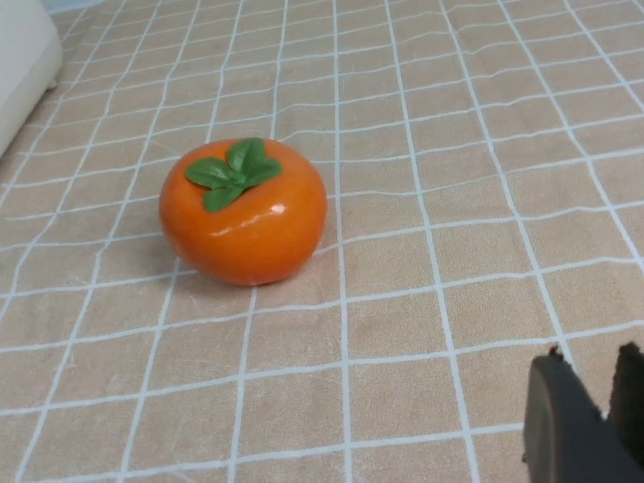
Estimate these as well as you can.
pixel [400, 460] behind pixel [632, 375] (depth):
143 mm
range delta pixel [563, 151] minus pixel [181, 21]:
-289 mm
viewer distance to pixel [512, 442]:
234 mm
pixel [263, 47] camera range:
558 mm
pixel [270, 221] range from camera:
291 mm
